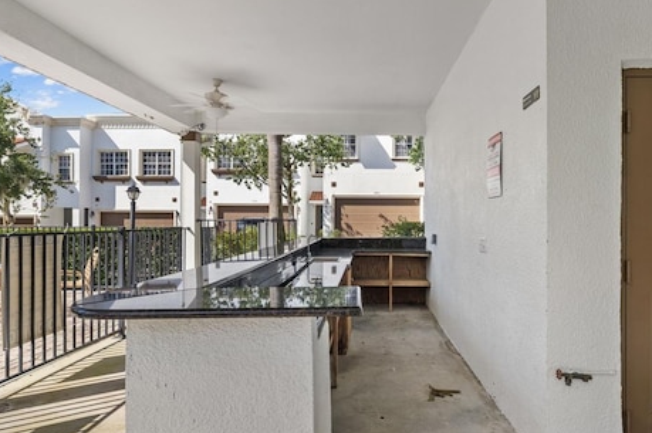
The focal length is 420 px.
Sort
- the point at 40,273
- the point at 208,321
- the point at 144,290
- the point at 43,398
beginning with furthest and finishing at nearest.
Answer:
the point at 40,273
the point at 43,398
the point at 144,290
the point at 208,321

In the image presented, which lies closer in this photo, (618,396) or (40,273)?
(618,396)

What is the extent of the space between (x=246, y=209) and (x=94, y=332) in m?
9.91

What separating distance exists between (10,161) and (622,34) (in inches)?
495

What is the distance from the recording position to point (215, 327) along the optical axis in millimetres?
1440

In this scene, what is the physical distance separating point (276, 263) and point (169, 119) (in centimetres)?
337

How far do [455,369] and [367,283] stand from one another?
2.51m

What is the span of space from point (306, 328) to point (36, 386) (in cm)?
289

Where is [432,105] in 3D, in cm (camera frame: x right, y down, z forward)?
(140, -143, 536)

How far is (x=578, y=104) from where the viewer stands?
195 centimetres

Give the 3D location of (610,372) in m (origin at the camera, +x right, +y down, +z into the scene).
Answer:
(1.38, 0.76, 1.89)

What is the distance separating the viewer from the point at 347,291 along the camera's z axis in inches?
59.6

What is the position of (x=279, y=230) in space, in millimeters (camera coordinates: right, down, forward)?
(-582, 190, 5392)

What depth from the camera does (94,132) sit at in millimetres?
14919

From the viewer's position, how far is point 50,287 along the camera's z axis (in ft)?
12.4

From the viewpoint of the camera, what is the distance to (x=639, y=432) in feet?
6.27

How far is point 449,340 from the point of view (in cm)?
424

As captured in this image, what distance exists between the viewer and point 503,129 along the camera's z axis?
2.61 meters

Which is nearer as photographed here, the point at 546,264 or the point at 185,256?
the point at 546,264

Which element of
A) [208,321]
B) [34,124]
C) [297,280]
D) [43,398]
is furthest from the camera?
[34,124]

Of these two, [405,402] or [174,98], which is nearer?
[405,402]

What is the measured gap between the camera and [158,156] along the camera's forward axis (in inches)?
580

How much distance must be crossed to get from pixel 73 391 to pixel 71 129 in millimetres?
13783
